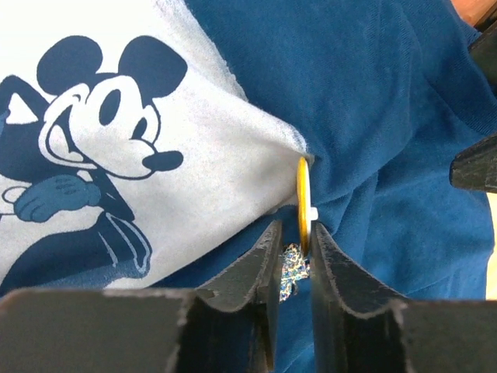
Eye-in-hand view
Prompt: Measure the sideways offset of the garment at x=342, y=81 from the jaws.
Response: right: 2.1cm

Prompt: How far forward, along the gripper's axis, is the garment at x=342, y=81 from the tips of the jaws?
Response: 5.2cm

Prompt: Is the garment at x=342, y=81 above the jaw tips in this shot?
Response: yes

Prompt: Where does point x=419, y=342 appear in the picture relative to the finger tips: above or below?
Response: below

